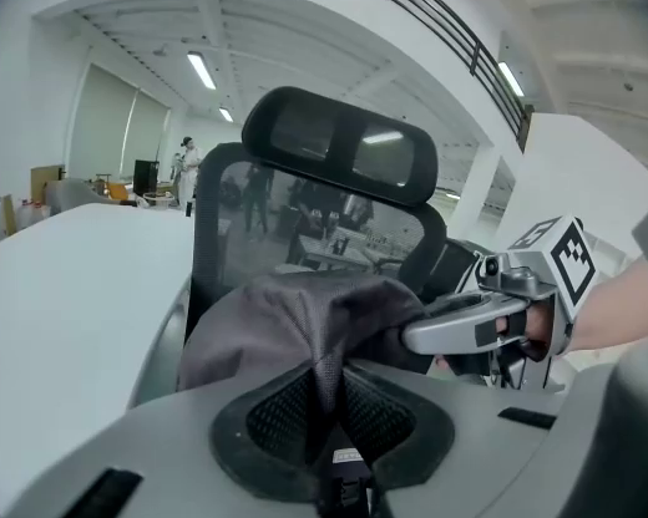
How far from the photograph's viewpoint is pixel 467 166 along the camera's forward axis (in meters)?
2.908

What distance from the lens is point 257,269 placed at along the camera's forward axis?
37.0 centimetres

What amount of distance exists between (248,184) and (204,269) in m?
0.188

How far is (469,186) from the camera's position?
198.2 centimetres

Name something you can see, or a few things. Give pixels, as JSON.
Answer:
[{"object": "bag", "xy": [283, 311]}]

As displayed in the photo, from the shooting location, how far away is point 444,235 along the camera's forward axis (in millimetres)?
359

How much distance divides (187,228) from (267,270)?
387mm

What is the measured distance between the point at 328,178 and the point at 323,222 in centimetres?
8.7

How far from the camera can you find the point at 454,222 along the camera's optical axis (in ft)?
6.883

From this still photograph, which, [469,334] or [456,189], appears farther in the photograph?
[456,189]

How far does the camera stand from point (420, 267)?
374mm

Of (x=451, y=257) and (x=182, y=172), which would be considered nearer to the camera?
(x=451, y=257)

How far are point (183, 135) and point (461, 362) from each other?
19.429 ft

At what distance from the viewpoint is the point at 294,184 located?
14.07 inches

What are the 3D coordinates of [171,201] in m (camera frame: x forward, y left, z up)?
(3.084, 3.038, 1.197)

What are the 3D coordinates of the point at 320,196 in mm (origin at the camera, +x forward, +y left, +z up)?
(366, 6, 126)

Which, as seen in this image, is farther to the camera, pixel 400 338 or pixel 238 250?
pixel 238 250

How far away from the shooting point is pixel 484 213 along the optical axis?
13.808 feet
